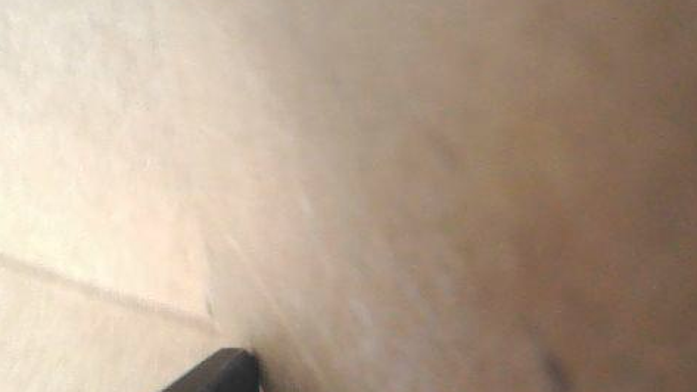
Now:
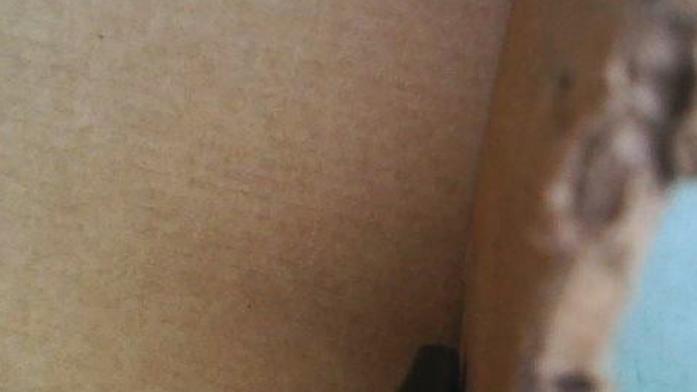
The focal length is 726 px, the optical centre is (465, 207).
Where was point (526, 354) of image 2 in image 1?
moved
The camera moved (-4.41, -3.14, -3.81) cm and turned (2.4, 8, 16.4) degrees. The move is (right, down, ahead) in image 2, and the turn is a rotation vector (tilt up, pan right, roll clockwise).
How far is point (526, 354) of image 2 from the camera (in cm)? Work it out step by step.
Same point in image 1: it moved, so can't triangulate
Estimated depth: about 10.1 cm
